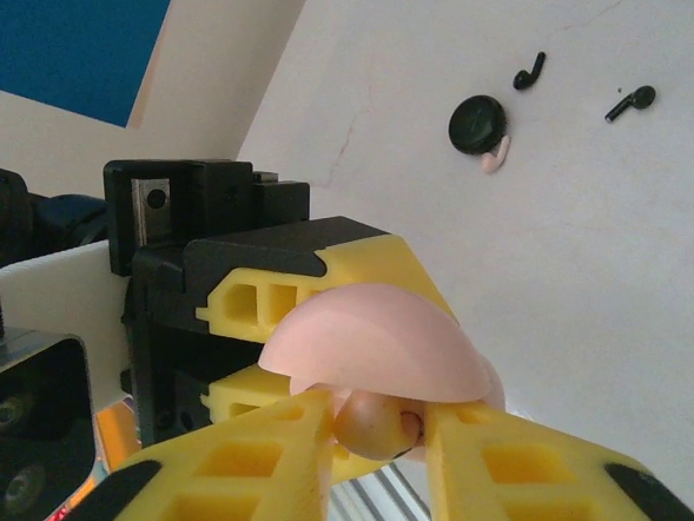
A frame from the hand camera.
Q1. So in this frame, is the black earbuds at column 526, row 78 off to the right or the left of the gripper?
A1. Right

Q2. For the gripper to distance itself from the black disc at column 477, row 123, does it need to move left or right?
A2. Left

